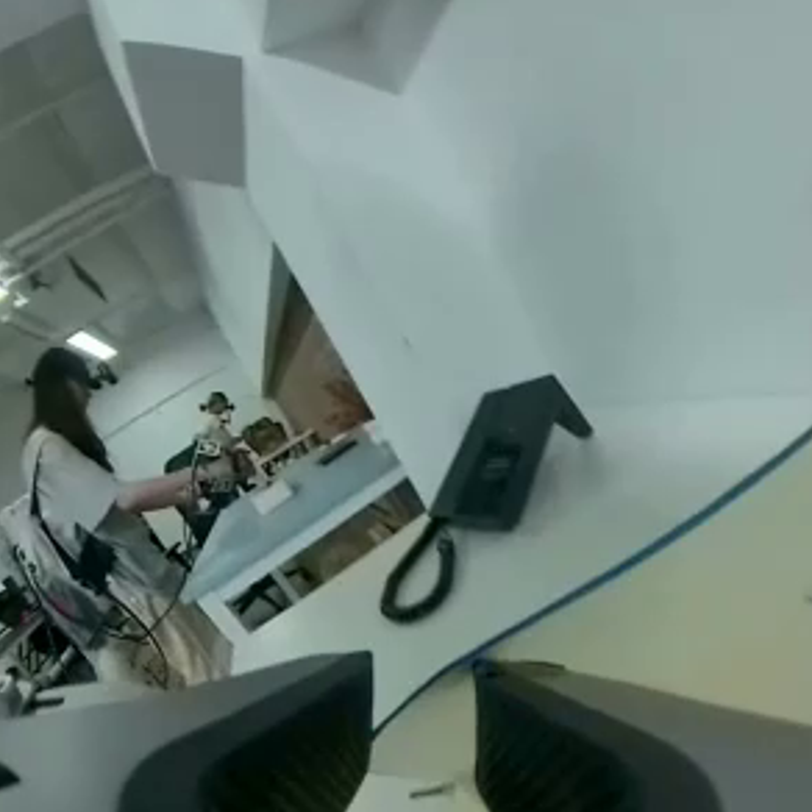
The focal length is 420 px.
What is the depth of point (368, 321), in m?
0.635
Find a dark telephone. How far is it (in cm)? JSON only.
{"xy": [485, 490], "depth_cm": 44.6}
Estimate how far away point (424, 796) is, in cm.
19.4
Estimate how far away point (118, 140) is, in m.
1.835
